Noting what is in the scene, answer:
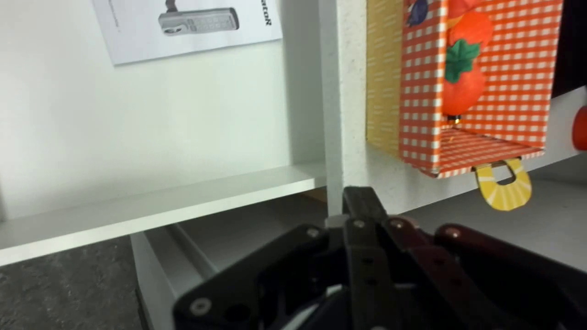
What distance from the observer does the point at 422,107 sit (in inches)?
10.35

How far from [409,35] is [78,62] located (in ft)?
1.04

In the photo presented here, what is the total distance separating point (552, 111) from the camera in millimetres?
549

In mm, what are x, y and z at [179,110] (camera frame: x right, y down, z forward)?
(-135, -65, 395)

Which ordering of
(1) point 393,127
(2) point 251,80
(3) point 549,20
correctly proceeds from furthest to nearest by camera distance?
(2) point 251,80
(3) point 549,20
(1) point 393,127

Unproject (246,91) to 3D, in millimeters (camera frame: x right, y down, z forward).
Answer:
(-62, -94, 430)

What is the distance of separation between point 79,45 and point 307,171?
0.916 feet

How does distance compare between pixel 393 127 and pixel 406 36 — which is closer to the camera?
pixel 406 36

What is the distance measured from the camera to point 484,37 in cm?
34.6

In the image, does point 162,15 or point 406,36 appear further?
point 162,15

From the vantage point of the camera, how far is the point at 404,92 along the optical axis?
281mm

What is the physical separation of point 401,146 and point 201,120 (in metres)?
0.24

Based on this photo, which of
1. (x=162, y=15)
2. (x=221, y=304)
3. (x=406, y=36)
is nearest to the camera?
(x=221, y=304)

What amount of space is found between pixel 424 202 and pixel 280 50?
26.6cm

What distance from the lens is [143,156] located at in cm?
38.4

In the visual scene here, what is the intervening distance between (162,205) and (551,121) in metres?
0.60

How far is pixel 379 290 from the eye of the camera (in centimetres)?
8.6

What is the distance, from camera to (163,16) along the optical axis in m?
0.37

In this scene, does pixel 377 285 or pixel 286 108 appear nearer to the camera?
pixel 377 285

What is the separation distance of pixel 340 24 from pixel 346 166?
13.5 cm

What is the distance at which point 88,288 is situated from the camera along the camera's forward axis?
3.298 feet

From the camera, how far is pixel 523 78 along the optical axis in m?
0.34

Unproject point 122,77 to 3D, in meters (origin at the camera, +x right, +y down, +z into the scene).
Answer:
(-0.185, -0.094, 0.361)
